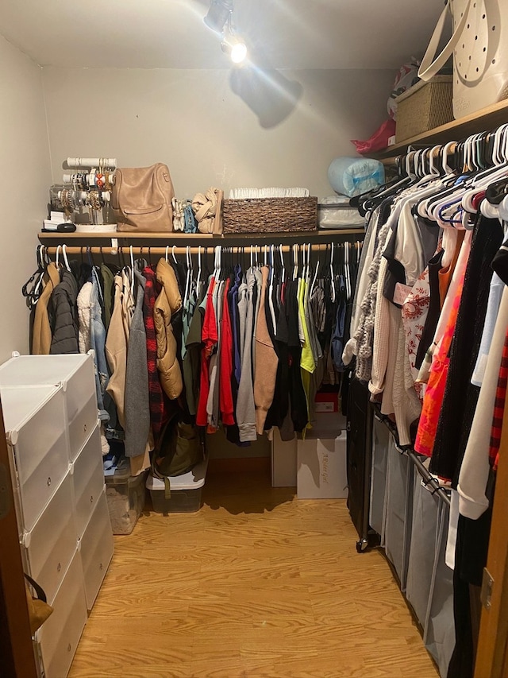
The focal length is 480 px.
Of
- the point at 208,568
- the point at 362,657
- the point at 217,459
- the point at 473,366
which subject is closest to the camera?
the point at 473,366

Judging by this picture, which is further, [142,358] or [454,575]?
[142,358]

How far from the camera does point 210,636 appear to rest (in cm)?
192

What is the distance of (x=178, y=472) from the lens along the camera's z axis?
269 centimetres

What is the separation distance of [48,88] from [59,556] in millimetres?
2291

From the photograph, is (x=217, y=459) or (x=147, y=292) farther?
(x=217, y=459)

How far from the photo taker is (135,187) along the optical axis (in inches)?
95.9

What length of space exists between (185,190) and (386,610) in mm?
2302

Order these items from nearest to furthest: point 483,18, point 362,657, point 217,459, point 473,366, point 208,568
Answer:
point 473,366, point 483,18, point 362,657, point 208,568, point 217,459

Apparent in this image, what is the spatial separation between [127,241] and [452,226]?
5.81 feet

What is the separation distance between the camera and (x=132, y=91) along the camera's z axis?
2572 millimetres

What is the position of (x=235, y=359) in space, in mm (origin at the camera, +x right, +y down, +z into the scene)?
(-94, 105, 2424)

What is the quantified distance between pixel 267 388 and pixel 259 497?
0.82 meters

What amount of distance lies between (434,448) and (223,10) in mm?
1592

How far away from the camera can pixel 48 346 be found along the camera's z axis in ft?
7.59

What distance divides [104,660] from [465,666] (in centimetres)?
129

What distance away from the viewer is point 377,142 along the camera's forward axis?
8.42 feet

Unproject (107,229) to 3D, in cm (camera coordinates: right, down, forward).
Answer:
(-76, -57, 248)

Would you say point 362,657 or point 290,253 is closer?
point 362,657

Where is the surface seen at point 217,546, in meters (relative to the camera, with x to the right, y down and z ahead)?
(-0.18, 1.05, 2.43)

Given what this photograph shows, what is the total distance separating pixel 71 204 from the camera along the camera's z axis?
2496mm

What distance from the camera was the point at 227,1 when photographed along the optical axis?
1.63 m

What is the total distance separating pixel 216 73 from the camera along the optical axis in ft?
8.48
